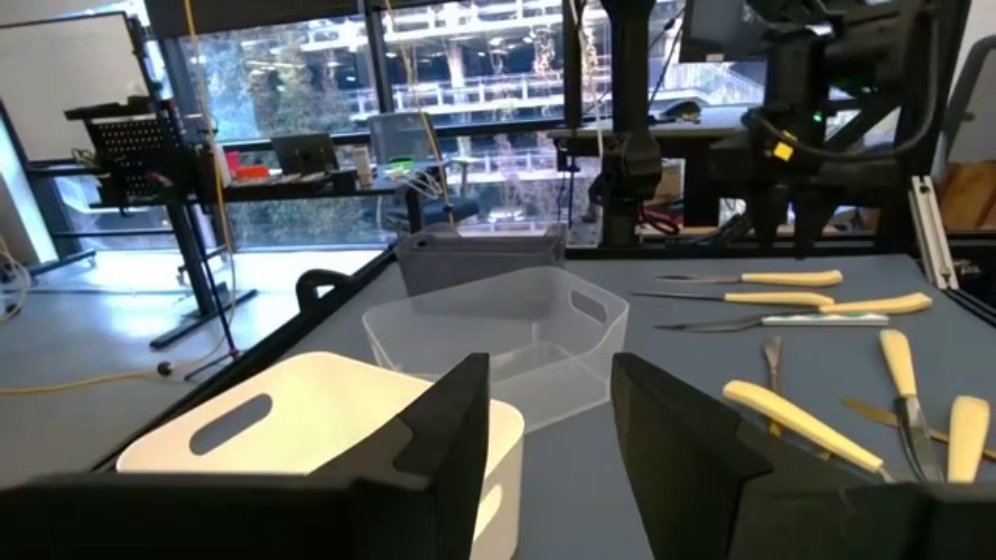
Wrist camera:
### In a vertically flipped version of this photo, is the gold handle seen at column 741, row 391 on the left or right?
A. left B. right
B.

### In a per-half count of items, which half's total, left or right, does the gold handle add to?
A. right B. left
A.

